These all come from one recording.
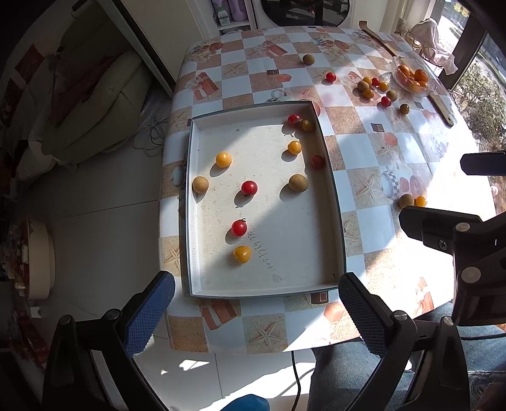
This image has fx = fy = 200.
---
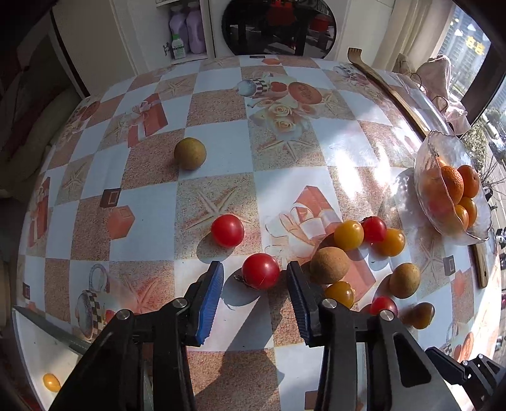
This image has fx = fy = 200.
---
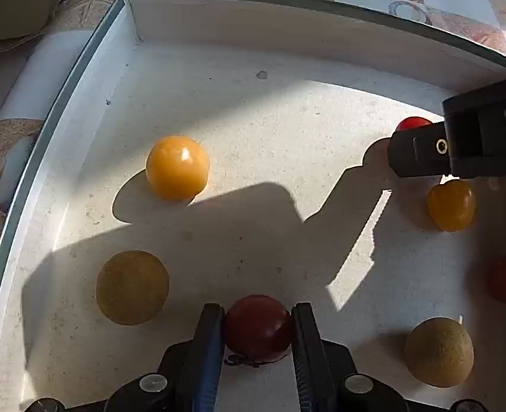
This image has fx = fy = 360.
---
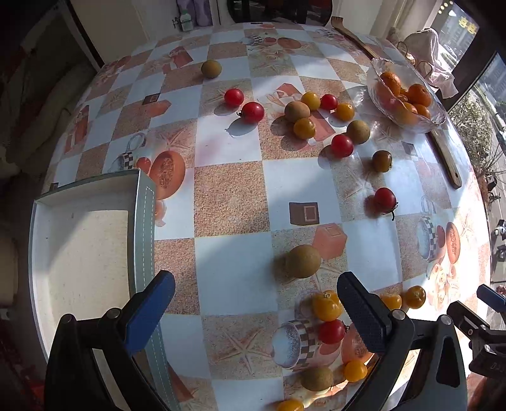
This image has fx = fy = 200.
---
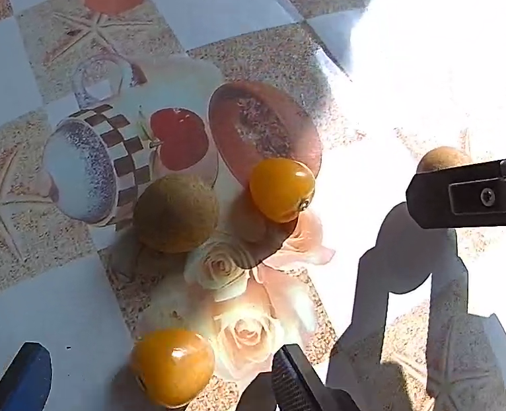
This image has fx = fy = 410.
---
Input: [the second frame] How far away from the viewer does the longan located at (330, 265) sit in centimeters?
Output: The estimated depth of the longan located at (330, 265) from the camera is 10.7 centimetres.
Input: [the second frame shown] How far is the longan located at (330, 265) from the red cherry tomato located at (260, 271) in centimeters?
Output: Going straight from the longan located at (330, 265) to the red cherry tomato located at (260, 271) covers 4.1 centimetres.
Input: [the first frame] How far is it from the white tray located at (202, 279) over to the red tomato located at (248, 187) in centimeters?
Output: In the real scene, the white tray located at (202, 279) and the red tomato located at (248, 187) are separated by 15.2 centimetres, point to point.
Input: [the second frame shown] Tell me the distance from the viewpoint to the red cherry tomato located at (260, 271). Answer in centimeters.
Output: The red cherry tomato located at (260, 271) has a depth from the camera of 10.9 centimetres.
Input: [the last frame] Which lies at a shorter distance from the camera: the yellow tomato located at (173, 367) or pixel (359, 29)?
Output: In the comparison between the yellow tomato located at (173, 367) and pixel (359, 29), the closer to the camera is the yellow tomato located at (173, 367).
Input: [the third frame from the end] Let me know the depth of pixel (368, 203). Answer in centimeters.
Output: The distance from the camera to pixel (368, 203) is 14.6 centimetres.
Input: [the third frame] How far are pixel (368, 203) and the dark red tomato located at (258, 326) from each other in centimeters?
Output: Measured in 3D, the distance from pixel (368, 203) to the dark red tomato located at (258, 326) is 7.1 centimetres.
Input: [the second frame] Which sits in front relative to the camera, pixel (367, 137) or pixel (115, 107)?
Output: When pixel (367, 137) and pixel (115, 107) are compared by distance to the camera, the closer is pixel (367, 137).
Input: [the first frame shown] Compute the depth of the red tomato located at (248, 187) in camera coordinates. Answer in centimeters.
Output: The camera sees the red tomato located at (248, 187) at a depth of 27.8 centimetres.
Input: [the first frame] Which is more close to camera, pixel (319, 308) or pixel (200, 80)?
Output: Out of pixel (319, 308) and pixel (200, 80), closest to the camera is pixel (319, 308).
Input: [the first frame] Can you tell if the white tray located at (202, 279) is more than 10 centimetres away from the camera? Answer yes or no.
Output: Yes
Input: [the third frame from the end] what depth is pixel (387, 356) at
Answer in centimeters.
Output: The camera is separated from pixel (387, 356) by 12.3 centimetres.
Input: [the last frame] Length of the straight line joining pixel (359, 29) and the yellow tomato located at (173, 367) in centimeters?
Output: Pixel (359, 29) and the yellow tomato located at (173, 367) sit about 17.5 centimetres from each other.
